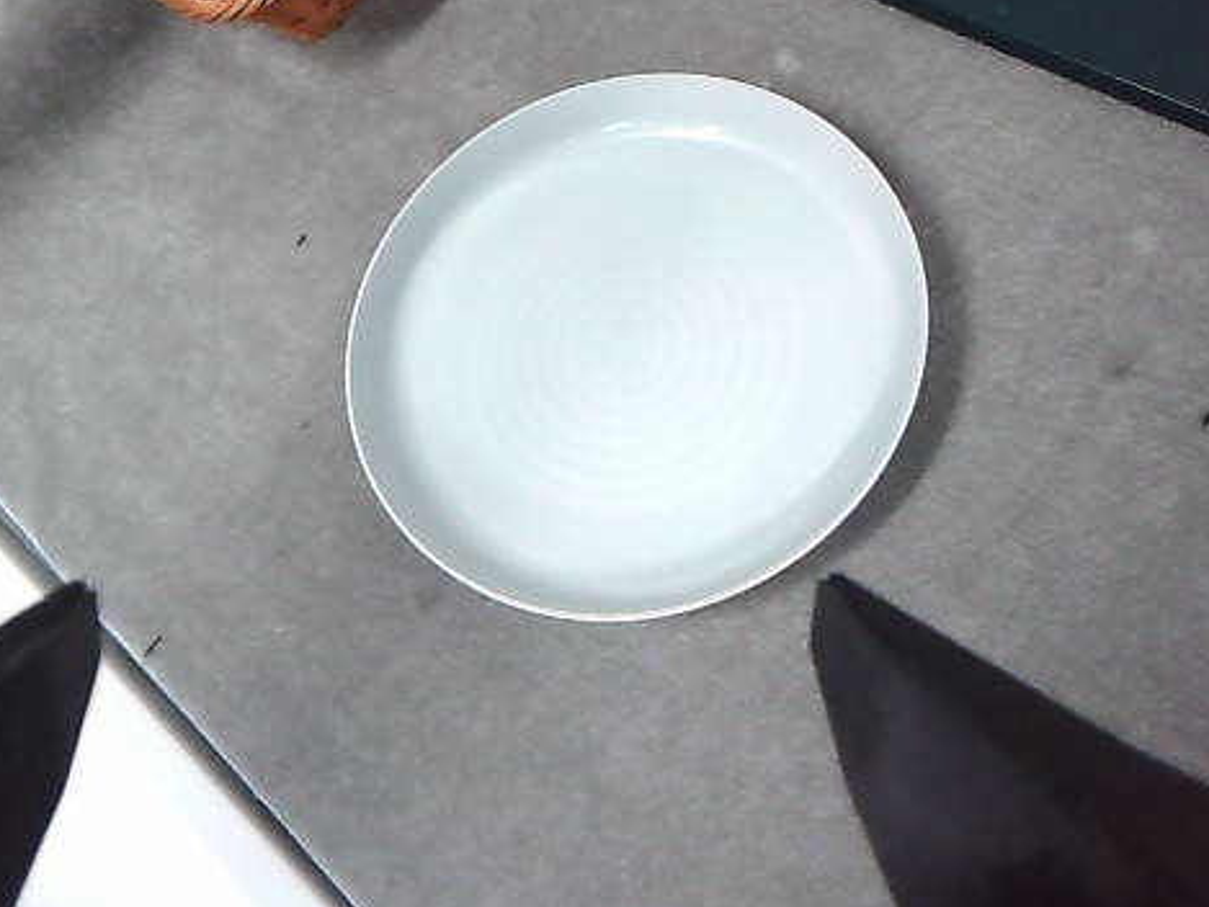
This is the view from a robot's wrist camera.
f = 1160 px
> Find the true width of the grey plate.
approximately 185 mm
